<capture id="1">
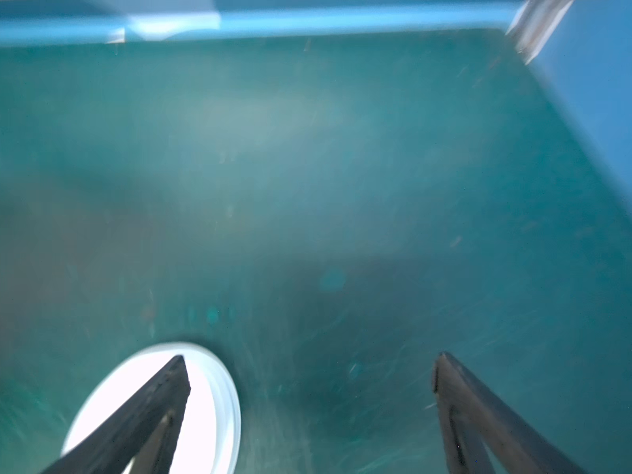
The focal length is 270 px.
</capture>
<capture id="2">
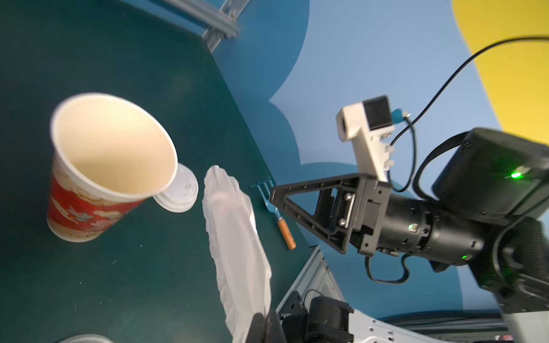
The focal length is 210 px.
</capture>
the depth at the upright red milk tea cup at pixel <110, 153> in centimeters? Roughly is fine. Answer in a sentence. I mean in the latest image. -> The camera is 20 centimeters from the upright red milk tea cup at pixel <110, 153>.
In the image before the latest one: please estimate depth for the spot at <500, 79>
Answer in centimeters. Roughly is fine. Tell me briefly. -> Roughly 30 centimeters from the viewpoint.
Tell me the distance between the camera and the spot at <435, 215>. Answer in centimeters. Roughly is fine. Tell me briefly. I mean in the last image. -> Close to 20 centimeters.
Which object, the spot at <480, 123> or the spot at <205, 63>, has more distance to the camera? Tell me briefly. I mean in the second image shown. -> Farther: the spot at <205, 63>
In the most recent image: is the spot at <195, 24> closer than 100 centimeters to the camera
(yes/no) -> Yes.
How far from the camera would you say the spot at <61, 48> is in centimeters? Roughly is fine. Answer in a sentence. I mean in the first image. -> I'd estimate 34 centimeters.
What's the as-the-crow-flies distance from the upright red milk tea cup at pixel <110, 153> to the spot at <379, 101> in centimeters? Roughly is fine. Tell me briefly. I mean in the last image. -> Best guess: 26 centimeters.
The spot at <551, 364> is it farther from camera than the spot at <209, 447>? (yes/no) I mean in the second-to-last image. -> Yes.
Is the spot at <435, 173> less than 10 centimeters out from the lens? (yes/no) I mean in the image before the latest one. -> No.
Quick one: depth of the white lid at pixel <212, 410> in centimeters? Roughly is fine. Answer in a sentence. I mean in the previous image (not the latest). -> It's roughly 15 centimeters from the lens.
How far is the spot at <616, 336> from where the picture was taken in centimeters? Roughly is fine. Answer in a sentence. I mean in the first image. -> The camera is 18 centimeters from the spot at <616, 336>.
